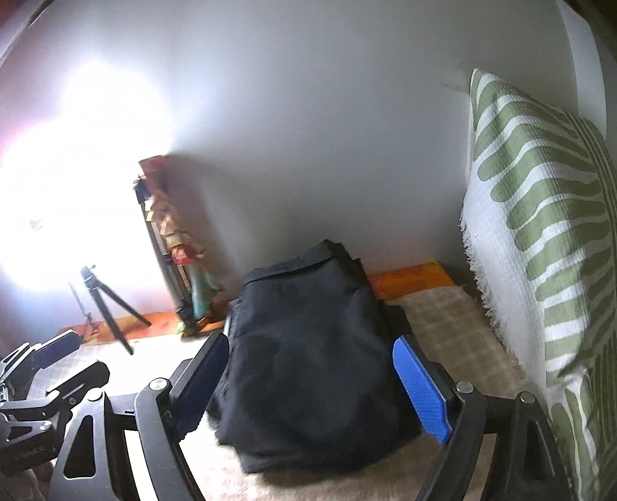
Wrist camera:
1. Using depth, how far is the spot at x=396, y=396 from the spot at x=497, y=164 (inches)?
14.8 in
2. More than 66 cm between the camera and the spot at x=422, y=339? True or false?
false
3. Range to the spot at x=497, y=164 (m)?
0.306 m
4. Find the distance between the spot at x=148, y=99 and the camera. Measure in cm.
27.9 cm
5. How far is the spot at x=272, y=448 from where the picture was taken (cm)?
16.3 cm
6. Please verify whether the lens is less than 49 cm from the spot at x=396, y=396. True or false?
true
